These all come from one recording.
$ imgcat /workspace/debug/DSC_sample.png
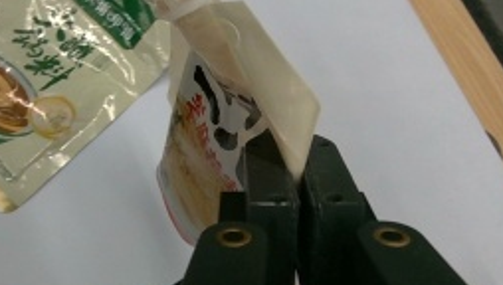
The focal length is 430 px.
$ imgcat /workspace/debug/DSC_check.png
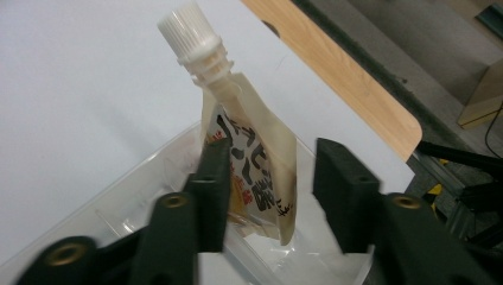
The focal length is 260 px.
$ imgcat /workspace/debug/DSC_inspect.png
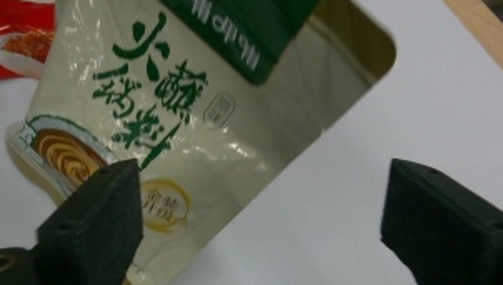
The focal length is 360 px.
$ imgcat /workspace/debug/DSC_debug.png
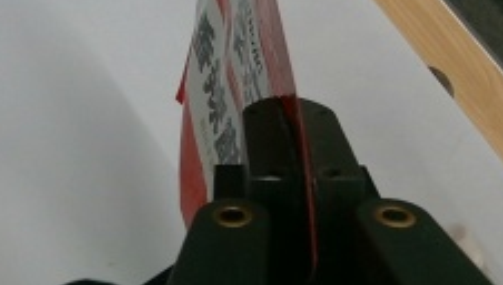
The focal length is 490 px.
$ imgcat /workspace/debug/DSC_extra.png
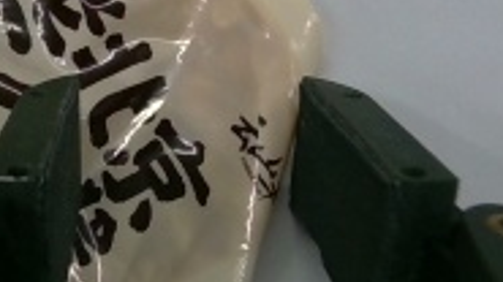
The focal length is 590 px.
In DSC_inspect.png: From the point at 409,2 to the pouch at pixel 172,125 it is 305 mm.
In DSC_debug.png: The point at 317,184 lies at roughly 79 mm from the camera.
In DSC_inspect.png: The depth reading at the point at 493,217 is 71 mm.
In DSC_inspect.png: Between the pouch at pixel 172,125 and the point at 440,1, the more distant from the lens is the point at 440,1.
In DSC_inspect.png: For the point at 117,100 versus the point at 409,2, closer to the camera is the point at 117,100.
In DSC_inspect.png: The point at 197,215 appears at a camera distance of 165 mm.
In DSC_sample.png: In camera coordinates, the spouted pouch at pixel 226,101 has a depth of 108 mm.
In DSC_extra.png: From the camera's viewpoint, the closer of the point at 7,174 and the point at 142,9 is the point at 7,174.
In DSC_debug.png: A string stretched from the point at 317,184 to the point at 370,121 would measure 363 mm.
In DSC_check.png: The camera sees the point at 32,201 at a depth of 196 mm.
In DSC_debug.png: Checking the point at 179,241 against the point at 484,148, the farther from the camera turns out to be the point at 484,148.
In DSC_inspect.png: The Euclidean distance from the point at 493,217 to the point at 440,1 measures 368 mm.
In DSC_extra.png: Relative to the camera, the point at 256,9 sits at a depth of 101 mm.
